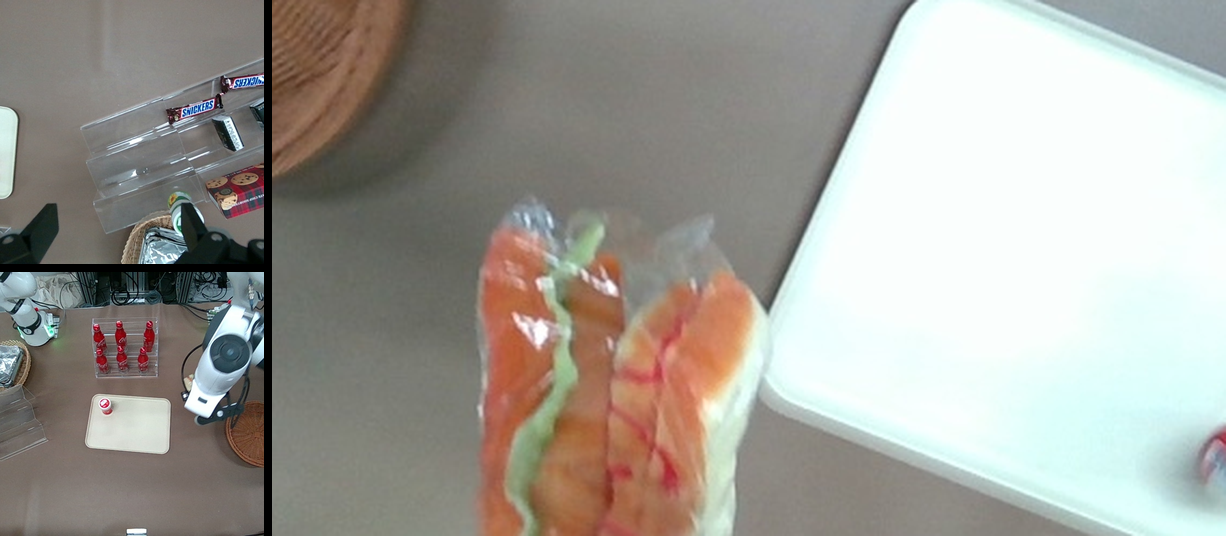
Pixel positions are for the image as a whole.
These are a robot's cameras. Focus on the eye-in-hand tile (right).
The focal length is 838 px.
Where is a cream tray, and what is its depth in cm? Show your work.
Location: (1088, 278)
Edge pixels: (1046, 513), (1219, 80)
Span in pixels = √((1219 − 1046)² + (513 − 80)²) = 466 px
Real span ≈ 27.4 cm
Depth = focal length × real span ÷ span in pixels = 838 × 27.4 ÷ 466 = 49.3 cm
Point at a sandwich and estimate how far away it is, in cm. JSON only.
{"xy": [617, 429], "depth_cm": 13.0}
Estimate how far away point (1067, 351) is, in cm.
48.2
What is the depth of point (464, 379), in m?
0.535
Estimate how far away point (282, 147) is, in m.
0.442
